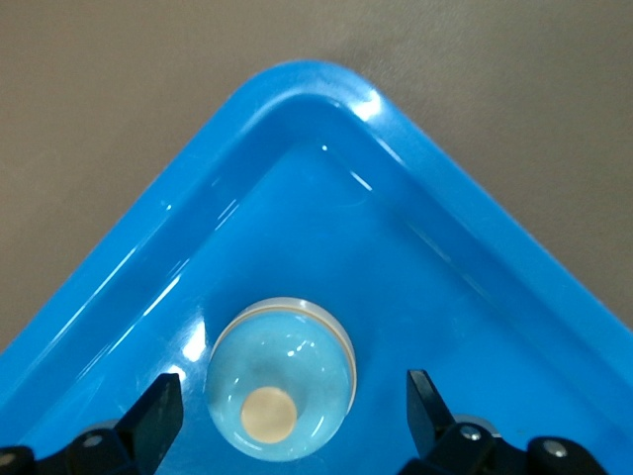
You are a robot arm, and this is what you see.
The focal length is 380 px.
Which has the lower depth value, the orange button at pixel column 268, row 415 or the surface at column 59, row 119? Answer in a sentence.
That's the orange button at pixel column 268, row 415.
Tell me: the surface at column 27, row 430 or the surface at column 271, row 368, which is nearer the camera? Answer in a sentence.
The surface at column 271, row 368 is closer to the camera.
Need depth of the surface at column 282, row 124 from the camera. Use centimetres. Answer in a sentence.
The surface at column 282, row 124 sits about 15.0cm away.
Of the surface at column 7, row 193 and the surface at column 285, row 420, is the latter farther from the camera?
Nope
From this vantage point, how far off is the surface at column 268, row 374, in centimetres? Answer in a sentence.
The depth is 13.8cm.
